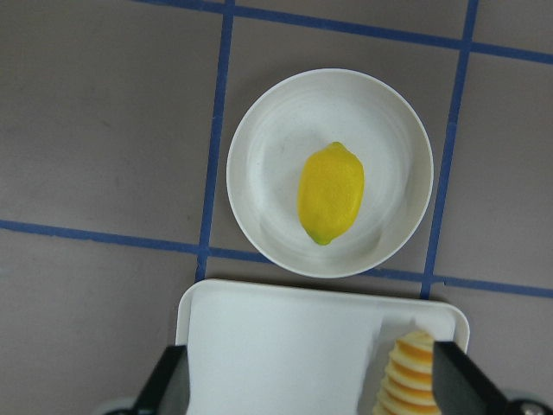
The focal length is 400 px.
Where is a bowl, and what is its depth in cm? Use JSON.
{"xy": [320, 107], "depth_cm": 39.5}
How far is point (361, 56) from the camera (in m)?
0.395
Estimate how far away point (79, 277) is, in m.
0.415
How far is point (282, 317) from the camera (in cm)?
42.4
